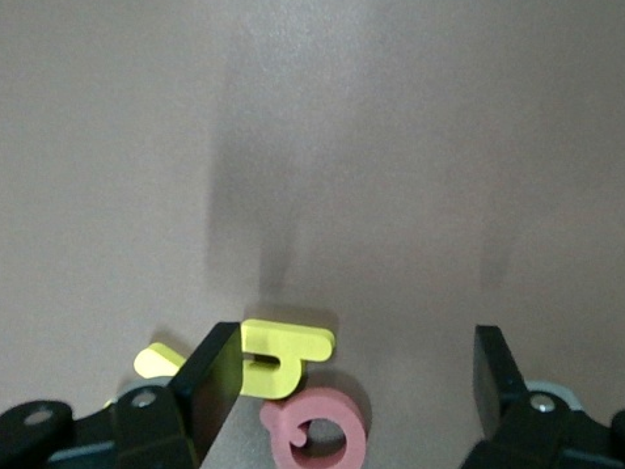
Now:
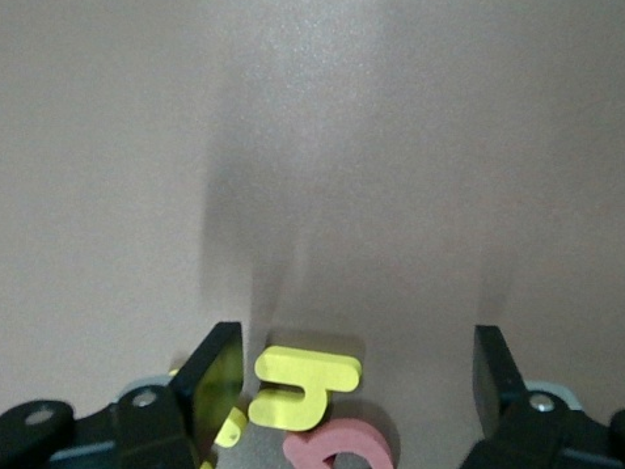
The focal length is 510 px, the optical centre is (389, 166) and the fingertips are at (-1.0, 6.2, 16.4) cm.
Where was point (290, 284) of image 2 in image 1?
[283, 271]
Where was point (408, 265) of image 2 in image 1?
[397, 254]
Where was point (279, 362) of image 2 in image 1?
[256, 333]
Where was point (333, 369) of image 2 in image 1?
[307, 340]
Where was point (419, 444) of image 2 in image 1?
[391, 412]
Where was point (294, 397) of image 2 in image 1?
[270, 367]
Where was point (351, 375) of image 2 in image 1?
[325, 346]
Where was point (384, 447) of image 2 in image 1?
[356, 414]
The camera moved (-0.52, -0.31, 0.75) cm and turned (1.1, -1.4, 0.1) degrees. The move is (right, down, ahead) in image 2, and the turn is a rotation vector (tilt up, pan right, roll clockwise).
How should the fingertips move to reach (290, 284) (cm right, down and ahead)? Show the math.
Match in image 1: (283, 271)
Lens distortion: small
With the camera's turn undone = (283, 271) rotated by (-1.1, 1.4, -0.1) degrees = (296, 281)
Parallax in x = 296 - 290 = 6 px, too small to triangulate
Depth by eye: about 16.9 cm
Right of the camera = (x - centre x) * depth / focal length = (290 - 389) * 16.9 / 510 = -3.3 cm
Down from the camera = (y - centre y) * depth / focal length = (284 - 166) * 16.9 / 510 = 3.9 cm
From the fingertips = (right, down, depth) - fingertips = (-3.3, 3.9, 16.9) - (-1.0, 6.2, 16.4) = (-2.3, -2.3, 0.5) cm
Between the fingers? no
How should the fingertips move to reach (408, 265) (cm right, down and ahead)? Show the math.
Match in image 1: (397, 254)
Lens distortion: small
With the camera's turn undone = (397, 254) rotated by (-1.1, 1.4, -0.1) degrees = (410, 264)
Parallax in x = 410 - 408 = 2 px, too small to triangulate
Depth by eye: about 16.9 cm
Right of the camera = (x - centre x) * depth / focal length = (408 - 389) * 16.9 / 510 = 0.6 cm
Down from the camera = (y - centre y) * depth / focal length = (265 - 166) * 16.9 / 510 = 3.3 cm
From the fingertips = (right, down, depth) - fingertips = (0.6, 3.3, 16.9) - (-1.0, 6.2, 16.4) = (1.6, -2.9, 0.5) cm
Between the fingers? no
